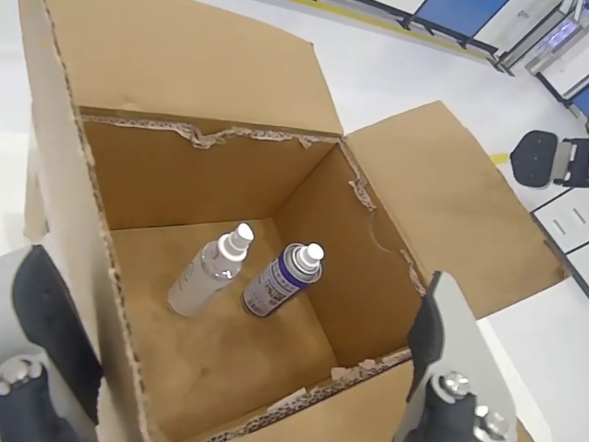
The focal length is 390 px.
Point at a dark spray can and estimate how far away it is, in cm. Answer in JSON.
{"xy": [281, 279], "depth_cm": 37.6}
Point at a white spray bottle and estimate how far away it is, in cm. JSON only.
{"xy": [210, 269], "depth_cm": 32.2}
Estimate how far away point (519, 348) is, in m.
1.915
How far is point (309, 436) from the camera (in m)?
0.225
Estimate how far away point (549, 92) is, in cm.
441.4
